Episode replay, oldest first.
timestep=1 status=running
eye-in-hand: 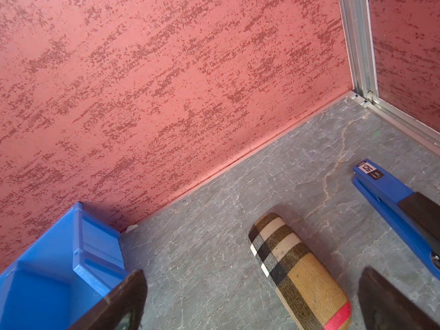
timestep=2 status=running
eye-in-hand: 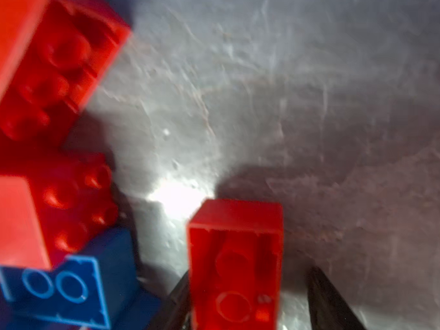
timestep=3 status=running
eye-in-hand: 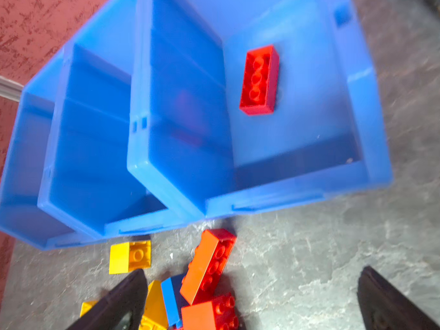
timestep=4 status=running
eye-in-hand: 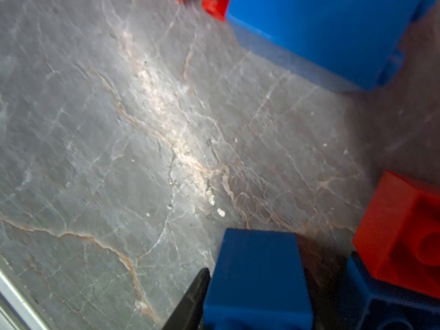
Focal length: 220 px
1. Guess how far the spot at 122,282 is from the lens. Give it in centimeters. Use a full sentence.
The spot at 122,282 sits 12.1cm from the camera.
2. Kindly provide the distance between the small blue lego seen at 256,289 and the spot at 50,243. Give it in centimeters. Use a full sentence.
The spot at 50,243 lies at a distance from the small blue lego seen at 256,289 of about 10.9cm.
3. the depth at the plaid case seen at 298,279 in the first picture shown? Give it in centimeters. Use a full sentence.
From the lens, the plaid case seen at 298,279 in the first picture shown is about 23.6cm away.
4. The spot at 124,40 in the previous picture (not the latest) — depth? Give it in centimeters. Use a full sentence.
The z-distance from the camera to the spot at 124,40 in the previous picture (not the latest) is 29.7cm.
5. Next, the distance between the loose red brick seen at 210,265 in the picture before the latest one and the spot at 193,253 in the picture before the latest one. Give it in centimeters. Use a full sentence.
The Euclidean distance from the loose red brick seen at 210,265 in the picture before the latest one to the spot at 193,253 in the picture before the latest one measures 5.0cm.
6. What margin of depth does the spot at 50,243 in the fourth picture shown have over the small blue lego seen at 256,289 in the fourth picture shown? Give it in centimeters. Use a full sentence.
Seen from the camera, the spot at 50,243 in the fourth picture shown lies further off than the small blue lego seen at 256,289 in the fourth picture shown by about 5.3cm.
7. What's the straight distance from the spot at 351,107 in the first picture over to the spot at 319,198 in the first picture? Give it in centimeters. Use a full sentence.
From the spot at 351,107 in the first picture to the spot at 319,198 in the first picture it is 19.5cm.
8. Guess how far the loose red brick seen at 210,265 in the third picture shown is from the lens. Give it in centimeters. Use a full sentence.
As far as I can tell, the loose red brick seen at 210,265 in the third picture shown is 21.9cm from the camera.
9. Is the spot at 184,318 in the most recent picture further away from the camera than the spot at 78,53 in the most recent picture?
No
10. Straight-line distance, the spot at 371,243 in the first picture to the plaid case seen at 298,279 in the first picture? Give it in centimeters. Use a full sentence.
Between the spot at 371,243 in the first picture and the plaid case seen at 298,279 in the first picture, the distance is 10.0cm.
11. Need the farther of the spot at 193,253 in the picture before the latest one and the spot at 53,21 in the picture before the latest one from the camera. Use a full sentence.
Between the spot at 193,253 in the picture before the latest one and the spot at 53,21 in the picture before the latest one, the more distant from the lens is the spot at 53,21 in the picture before the latest one.
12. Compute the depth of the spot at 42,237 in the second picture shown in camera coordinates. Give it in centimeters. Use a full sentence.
Seen from the camera, the spot at 42,237 in the second picture shown lies at a depth of 8.3cm.
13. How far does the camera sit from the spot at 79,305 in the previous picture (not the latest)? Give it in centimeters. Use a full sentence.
The scene depth at the spot at 79,305 in the previous picture (not the latest) is 38.3cm.
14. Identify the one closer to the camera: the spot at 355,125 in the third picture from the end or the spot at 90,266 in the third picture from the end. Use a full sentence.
Out of the spot at 355,125 in the third picture from the end and the spot at 90,266 in the third picture from the end, closest to the camera is the spot at 355,125 in the third picture from the end.
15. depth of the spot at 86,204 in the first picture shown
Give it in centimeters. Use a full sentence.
As far as I can tell, the spot at 86,204 in the first picture shown is 53.2cm from the camera.
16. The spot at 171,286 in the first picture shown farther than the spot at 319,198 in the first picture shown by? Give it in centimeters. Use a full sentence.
Along the optical axis, the spot at 171,286 in the first picture shown is offset behind the spot at 319,198 in the first picture shown by 6.2cm.
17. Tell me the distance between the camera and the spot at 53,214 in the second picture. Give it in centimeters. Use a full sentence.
The depth of the spot at 53,214 in the second picture is 8.6cm.
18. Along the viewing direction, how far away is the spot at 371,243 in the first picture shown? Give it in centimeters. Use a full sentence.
Relative to the camera, the spot at 371,243 in the first picture shown sits at a depth of 24.3cm.
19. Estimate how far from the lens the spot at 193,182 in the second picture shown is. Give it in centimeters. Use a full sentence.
The spot at 193,182 in the second picture shown has a depth from the camera of 9.6cm.
